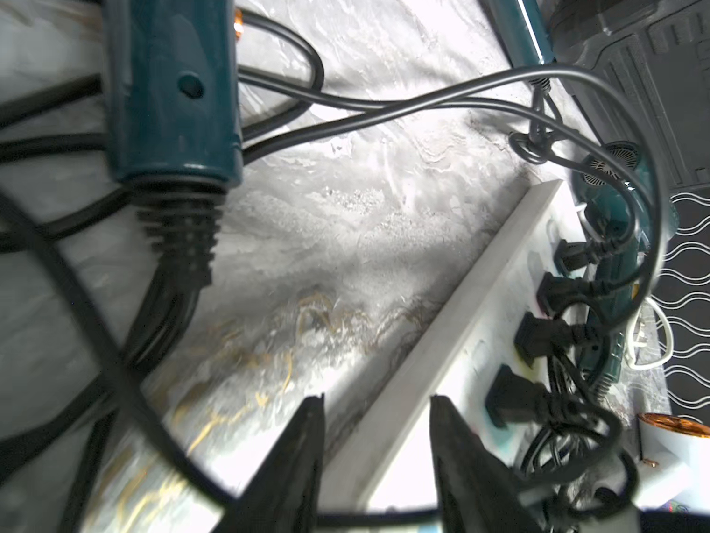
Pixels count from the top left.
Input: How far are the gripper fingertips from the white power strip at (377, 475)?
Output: 0.040 m
